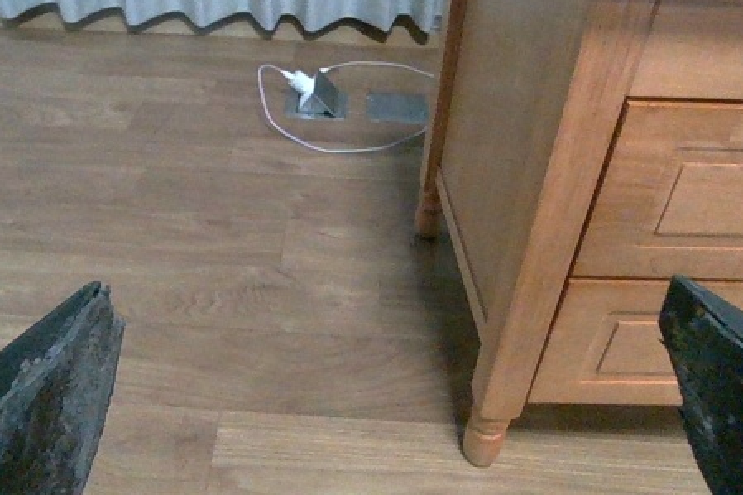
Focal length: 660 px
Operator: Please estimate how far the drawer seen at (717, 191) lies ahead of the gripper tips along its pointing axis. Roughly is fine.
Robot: approximately 12 in
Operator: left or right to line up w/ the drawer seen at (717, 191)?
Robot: right
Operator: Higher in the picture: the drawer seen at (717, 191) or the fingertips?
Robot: the drawer seen at (717, 191)
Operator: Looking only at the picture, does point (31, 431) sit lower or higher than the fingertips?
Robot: lower
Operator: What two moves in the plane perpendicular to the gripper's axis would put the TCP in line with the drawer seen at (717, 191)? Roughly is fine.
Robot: right by 11 in, down by 7 in
